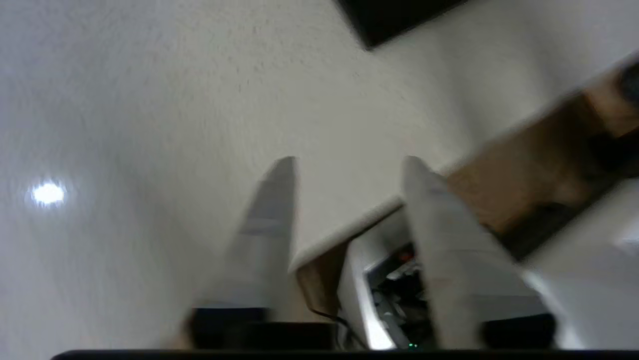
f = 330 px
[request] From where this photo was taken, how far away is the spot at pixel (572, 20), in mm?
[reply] 380 millimetres.
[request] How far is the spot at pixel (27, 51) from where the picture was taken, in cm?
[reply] 27.6 centimetres.
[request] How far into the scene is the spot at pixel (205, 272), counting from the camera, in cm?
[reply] 28.1 centimetres.
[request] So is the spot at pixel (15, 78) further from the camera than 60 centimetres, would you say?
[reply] No.
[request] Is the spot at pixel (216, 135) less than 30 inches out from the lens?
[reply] Yes.
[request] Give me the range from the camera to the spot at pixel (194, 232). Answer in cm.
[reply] 28.1 centimetres.
